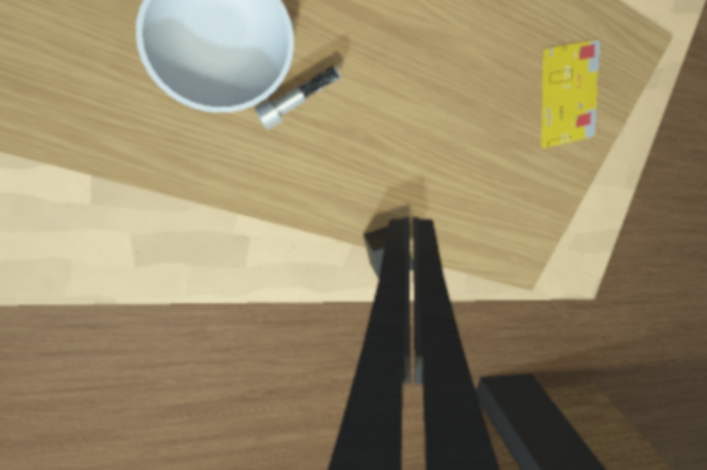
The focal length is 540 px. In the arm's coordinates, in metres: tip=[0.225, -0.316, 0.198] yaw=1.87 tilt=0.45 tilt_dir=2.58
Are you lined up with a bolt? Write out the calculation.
Bolt: pixel (294, 98)
Going straight down, the gripper lands at: (286, 63)
Gap right in the picture ≈ 0.004 m
Gap up in the picture ≈ -0.026 m
Picture right, in the arm's axes = (cos(yaw), sin(yaw)) = (cos(1.87), sin(1.87)) = (-0.295, 0.956)
Picture up, in the arm's axes = (-sin(yaw), cos(yaw)) = (-0.956, -0.295)
Move = gap right × picture right + gap up × picture up = 0.004 × (-0.295, 0.956) + (-0.026) × (-0.956, -0.295) = (0.024, 0.011) m
New position = tip + move = (0.225, -0.316) + (0.024, 0.011) = (0.249, -0.305) m
Distance to move = √(0.024² + 0.011²) = 0.026 m
Lined up (within 0.02 m)? 0.026 ≥ 0.02, so no
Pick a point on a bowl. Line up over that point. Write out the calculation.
Bowl: pixel (215, 37)
Going straight down, the gripper lands at: (286, 63)
Gap right in the picture ≈ -0.040 m
Gap up in the picture ≈ 0.016 m
Picture right, in the arm's axes = (cos(yaw), sin(yaw)) = (cos(1.87), sin(1.87)) = (-0.295, 0.956)
Picture up, in the arm's axes = (-sin(yaw), cos(yaw)) = (-0.956, -0.295)
Move = gap right × picture right + gap up × picture up = -0.040 × (-0.295, 0.956) + 0.016 × (-0.956, -0.295) = (-0.003, -0.043) m
New position = tip + move = (0.225, -0.316) + (-0.003, -0.043) = (0.222, -0.359) m
Distance to move = √((-0.003)² + (-0.043)²) = 0.043 m
Lined up before the move (within 0.02 m)? 0.043 ≥ 0.02, so no
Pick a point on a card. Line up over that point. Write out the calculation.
Card: pixel (568, 92)
Going straight down, the gripper lands at: (286, 63)
Gap right in the picture ≈ 0.233 m
Gap up in the picture ≈ -0.048 m
Picture right, in the arm's axes = (cos(yaw), sin(yaw)) = (cos(1.87), sin(1.87)) = (-0.295, 0.956)
Picture up, in the arm's axes = (-sin(yaw), cos(yaw)) = (-0.956, -0.295)
Move = gap right × picture right + gap up × picture up = 0.233 × (-0.295, 0.956) + (-0.048) × (-0.956, -0.295) = (-0.023, 0.237) m
New position = tip + move = (0.225, -0.316) + (-0.023, 0.237) = (0.202, -0.079) m
Distance to move = √((-0.023)² + 0.237²) = 0.238 m
Lined up before the move (within 0.02 m)? 0.238 ≥ 0.02, so no
